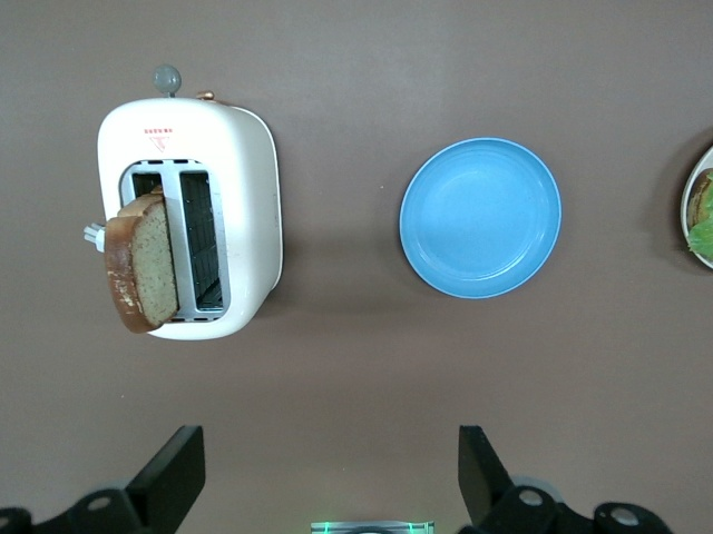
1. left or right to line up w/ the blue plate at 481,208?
right
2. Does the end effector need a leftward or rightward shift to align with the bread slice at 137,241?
left
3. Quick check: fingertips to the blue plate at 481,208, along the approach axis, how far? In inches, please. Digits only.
15.3
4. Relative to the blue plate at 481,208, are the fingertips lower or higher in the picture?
lower
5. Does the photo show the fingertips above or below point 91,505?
above
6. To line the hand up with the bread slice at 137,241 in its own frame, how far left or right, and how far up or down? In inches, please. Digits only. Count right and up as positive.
[-6.4, 2.8]
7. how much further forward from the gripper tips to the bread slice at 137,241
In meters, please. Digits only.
0.175
